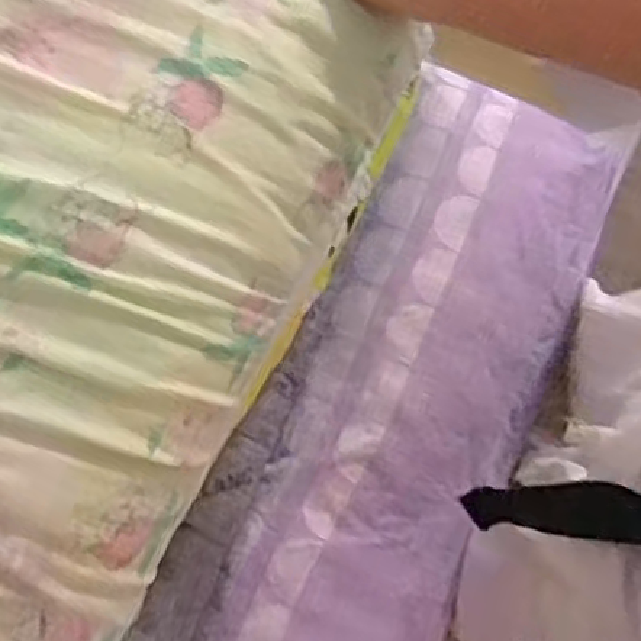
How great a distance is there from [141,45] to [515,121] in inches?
19.77

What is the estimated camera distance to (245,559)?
0.800 metres

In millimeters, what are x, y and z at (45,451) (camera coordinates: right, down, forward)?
(-157, 71, 473)

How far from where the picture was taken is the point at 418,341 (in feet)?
2.699

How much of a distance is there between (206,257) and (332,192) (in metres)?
0.112

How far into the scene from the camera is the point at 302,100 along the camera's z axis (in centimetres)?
52.7

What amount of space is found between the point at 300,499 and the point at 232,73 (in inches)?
17.38

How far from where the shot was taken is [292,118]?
524 millimetres

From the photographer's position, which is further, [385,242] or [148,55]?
[385,242]

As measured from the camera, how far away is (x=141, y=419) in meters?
0.499

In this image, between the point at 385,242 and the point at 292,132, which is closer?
the point at 292,132

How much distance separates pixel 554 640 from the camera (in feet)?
1.958

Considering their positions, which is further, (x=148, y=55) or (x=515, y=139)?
(x=515, y=139)

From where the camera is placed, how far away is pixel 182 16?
0.499m

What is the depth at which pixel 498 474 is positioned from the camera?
863mm

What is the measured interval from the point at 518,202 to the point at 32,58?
1.748 feet

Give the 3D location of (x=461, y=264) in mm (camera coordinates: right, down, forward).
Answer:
(138, -62, 837)

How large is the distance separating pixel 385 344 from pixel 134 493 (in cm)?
36.8

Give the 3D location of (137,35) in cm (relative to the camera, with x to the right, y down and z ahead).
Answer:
(-11.7, -18.3, 49.2)

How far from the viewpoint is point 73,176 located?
18.57 inches

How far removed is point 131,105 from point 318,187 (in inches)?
5.52
